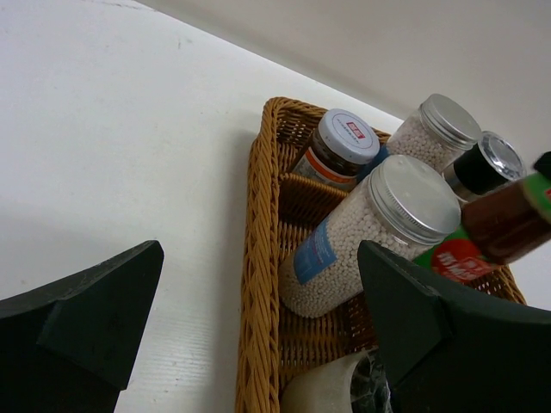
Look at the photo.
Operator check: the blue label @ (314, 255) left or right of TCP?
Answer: right
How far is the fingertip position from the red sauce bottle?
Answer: approx. 15.4 cm
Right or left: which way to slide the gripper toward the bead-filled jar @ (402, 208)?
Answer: right
